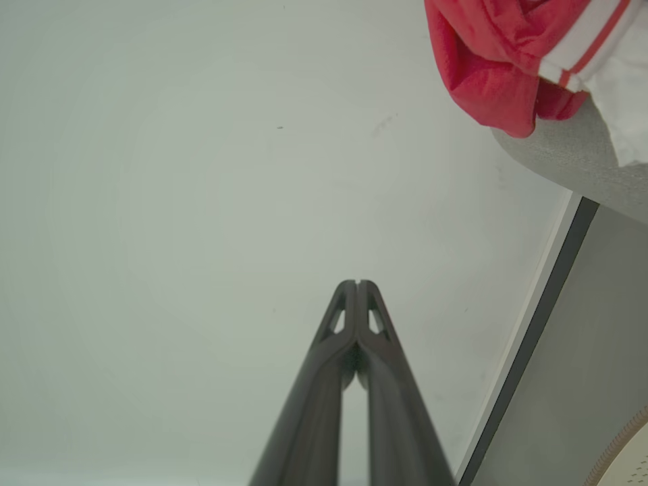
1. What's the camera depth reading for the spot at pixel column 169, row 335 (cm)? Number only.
70.1
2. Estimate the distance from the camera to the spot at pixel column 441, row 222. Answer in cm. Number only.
60.0
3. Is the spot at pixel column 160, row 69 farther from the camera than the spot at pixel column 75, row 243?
No
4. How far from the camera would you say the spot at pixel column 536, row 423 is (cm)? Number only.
75.0
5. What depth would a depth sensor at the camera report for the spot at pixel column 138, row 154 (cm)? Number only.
58.3
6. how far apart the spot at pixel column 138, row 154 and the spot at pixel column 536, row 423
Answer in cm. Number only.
104.1
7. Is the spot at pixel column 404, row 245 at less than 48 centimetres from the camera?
No
